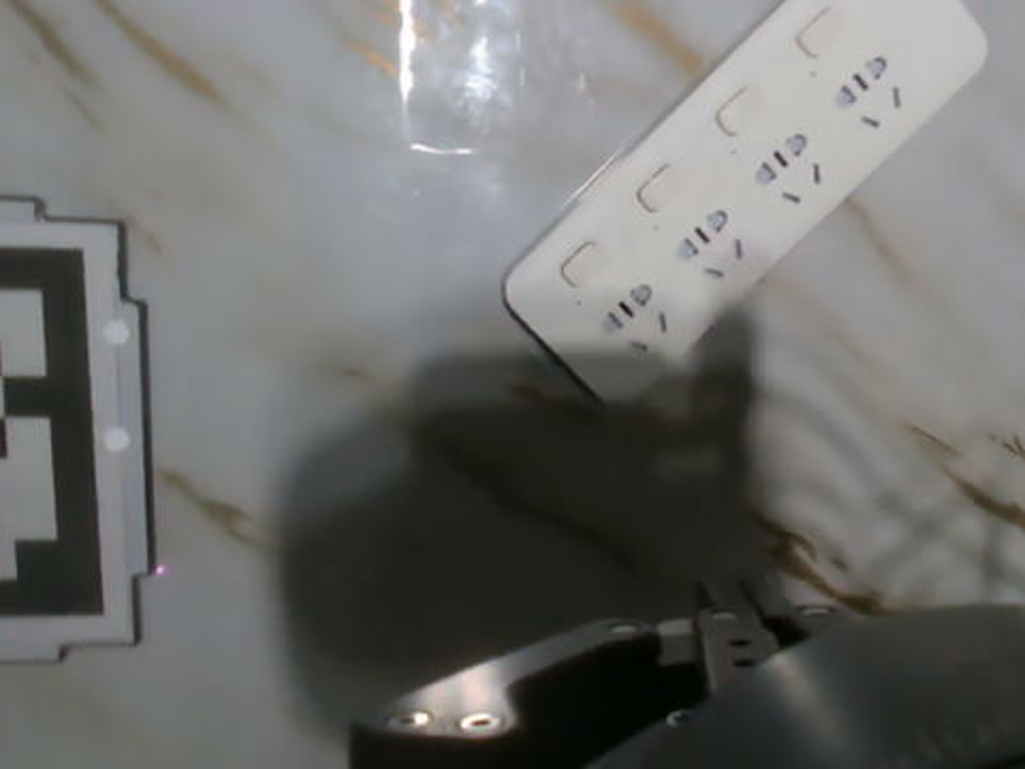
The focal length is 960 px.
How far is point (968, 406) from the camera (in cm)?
44.1
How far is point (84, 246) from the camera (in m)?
0.381
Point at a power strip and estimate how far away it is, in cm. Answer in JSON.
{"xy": [665, 242], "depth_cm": 38.2}
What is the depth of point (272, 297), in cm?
39.6
